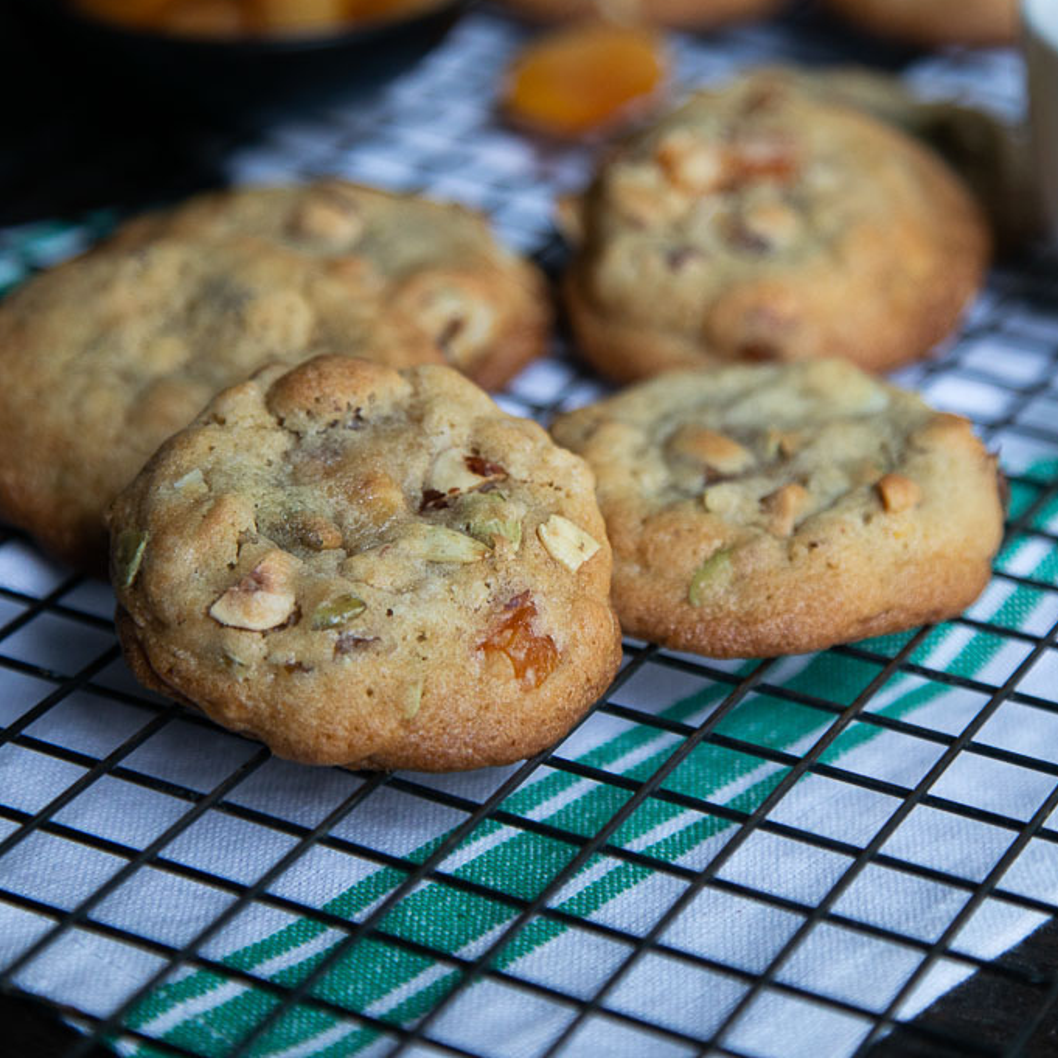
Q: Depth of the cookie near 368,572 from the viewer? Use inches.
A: 15.8
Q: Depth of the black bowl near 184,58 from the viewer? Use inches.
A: 21.7
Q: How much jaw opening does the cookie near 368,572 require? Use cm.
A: 7.5
